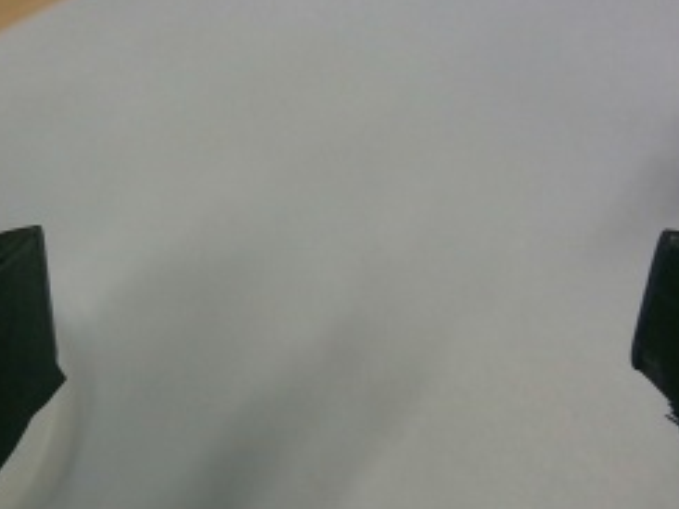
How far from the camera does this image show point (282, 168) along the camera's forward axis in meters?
0.302

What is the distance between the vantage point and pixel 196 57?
33.6 cm

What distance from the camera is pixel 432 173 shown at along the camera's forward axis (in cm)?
31.4

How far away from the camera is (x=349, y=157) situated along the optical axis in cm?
31.2

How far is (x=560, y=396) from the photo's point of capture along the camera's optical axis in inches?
10.26

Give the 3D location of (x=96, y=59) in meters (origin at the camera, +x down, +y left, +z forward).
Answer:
(-0.109, 0.137, 0.324)

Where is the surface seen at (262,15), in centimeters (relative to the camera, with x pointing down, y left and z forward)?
(-14.7, 4.7, 36.2)

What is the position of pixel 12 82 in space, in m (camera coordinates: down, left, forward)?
(-0.093, 0.176, 0.306)

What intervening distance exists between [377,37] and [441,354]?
204 millimetres

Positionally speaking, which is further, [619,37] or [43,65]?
[619,37]

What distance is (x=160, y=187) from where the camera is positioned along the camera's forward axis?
285mm

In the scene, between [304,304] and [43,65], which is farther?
[43,65]

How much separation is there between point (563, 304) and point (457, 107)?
0.412 ft

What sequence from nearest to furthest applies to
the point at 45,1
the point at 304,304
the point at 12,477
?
the point at 12,477, the point at 304,304, the point at 45,1

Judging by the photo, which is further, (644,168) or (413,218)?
(644,168)

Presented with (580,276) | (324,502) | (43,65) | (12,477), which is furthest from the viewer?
(43,65)

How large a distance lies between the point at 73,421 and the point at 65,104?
0.563ft

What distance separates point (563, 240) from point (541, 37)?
0.507ft

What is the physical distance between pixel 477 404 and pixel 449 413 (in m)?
0.013

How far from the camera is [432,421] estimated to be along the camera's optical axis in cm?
24.6

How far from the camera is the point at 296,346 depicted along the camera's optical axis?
254mm

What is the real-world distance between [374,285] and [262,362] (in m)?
0.062

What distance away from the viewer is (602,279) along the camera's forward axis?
295 millimetres
